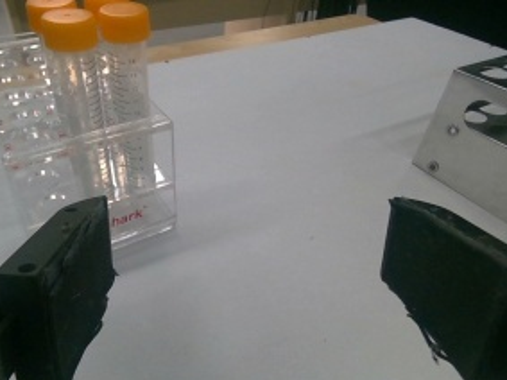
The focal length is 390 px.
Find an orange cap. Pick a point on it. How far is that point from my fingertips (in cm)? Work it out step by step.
Where the fingertips would meet: at (242, 222), depth ≈ 11.2 cm
Orange cap: at (119, 20), depth ≈ 15.6 cm
Forward = object depth - fingertip depth = 15.6 - 11.2 = 4.4 cm
Right of the fingertips ≈ -4.5 cm
Down from the fingertips ≈ -8.0 cm
Straight-line distance = √(forward² + right² + down²) = √(4.4² + (-4.5)² + (-8.0)²) = 10.2 cm
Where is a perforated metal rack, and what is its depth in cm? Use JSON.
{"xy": [504, 146], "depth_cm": 23.6}
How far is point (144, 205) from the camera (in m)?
0.22
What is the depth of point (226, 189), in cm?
26.7
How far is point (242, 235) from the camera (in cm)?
23.5
